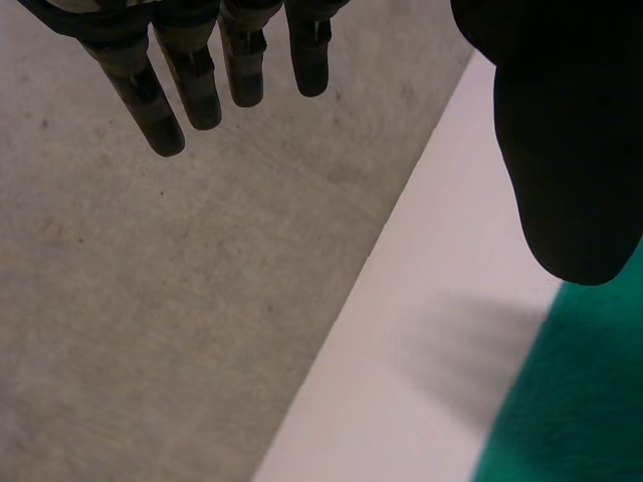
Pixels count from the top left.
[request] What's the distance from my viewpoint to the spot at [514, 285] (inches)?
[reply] 11.8
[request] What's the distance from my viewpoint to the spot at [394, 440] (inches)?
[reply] 13.0
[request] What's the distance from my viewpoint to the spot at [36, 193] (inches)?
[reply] 20.3
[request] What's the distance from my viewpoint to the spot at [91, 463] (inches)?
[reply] 20.9
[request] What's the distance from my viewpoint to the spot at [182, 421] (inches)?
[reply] 22.1
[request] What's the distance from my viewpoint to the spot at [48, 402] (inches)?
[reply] 20.4
